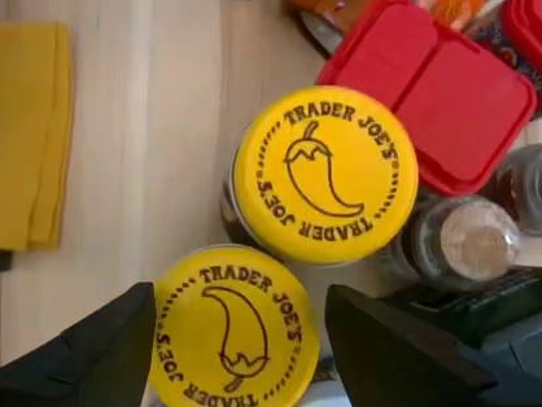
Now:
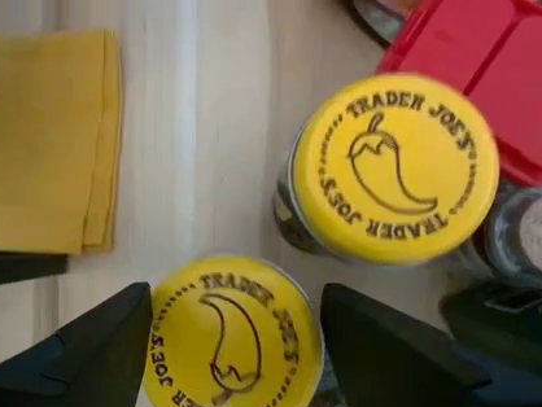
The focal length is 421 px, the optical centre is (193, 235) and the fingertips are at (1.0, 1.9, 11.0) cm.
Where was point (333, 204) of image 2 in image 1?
[269, 206]
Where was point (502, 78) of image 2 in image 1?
[426, 95]
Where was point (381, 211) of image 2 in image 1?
[313, 214]
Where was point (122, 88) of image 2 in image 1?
[73, 84]
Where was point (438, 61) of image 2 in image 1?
[370, 76]
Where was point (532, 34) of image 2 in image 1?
[452, 57]
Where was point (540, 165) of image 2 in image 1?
[456, 176]
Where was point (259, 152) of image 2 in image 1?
[208, 153]
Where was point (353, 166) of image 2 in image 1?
[289, 170]
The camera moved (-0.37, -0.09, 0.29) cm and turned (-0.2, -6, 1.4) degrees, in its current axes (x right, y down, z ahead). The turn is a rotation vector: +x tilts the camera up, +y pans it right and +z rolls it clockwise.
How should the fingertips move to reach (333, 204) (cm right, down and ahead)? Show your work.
Match in image 1: (269, 206)
Lens distortion: small
Without the rotation = (269, 206) rotated by (0.2, 6, -1.4) degrees = (315, 201)
Parallax in x = 315 - 333 = -18 px
Pixels from centre = 315 - 193 = 122 px
Depth = (focal length × move right - pixels from centre × move ahead) / parallax = (421 × (-0.37) - 122 × 0.29) / (-18) = (-155.77 - 35.38) / (-18) = -191.15 / (-18) = 10.6 cm
Right of the camera = (x - centre x) × depth / focal length = (333 - 193) × 10.6 / 421 = 3.5 cm
Down from the camera = (y - centre y) × depth / focal length = (204 - 235) × 10.6 / 421 = -0.8 cm
From the fingertips = (right, down, depth) - fingertips = (3.5, -0.8, 10.6) - (1.0, 1.9, 11.0) = (2.5, -2.7, -0.4) cm
Between the fingers? no
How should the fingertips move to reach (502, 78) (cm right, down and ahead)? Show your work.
Match in image 1: (426, 95)
Lens distortion: small
Without the rotation = (426, 95) rotated by (0.2, 6, -1.4) degrees = (484, 77)
Parallax in x = 484 - 502 = -18 px
Pixels from centre = 484 - 193 = 291 px
Depth = (focal length × move right - pixels from centre × move ahead) / parallax = (421 × (-0.37) - 291 × 0.29) / (-18) = (-155.77 - 84.39) / (-18) = -240.16 / (-18) = 13.3 cm
Right of the camera = (x - centre x) × depth / focal length = (502 - 193) × 13.3 / 421 = 9.8 cm
Down from the camera = (y - centre y) × depth / focal length = (78 - 235) × 13.3 / 421 = -5.0 cm
From the fingertips = (right, down, depth) - fingertips = (9.8, -5.0, 13.3) - (1.0, 1.9, 11.0) = (8.8, -6.9, 2.3) cm
Between the fingers? no
